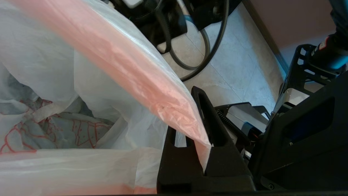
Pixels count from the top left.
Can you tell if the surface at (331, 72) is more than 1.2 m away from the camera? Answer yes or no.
no

